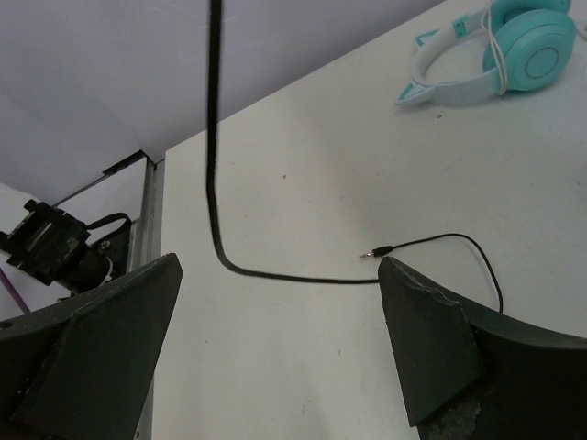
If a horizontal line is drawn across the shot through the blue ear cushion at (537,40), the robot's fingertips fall below it.
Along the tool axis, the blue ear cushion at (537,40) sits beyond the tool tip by 30.7 cm.
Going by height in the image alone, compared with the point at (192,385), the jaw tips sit higher.
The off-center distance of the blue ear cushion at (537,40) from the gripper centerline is 26.0 cm to the right.
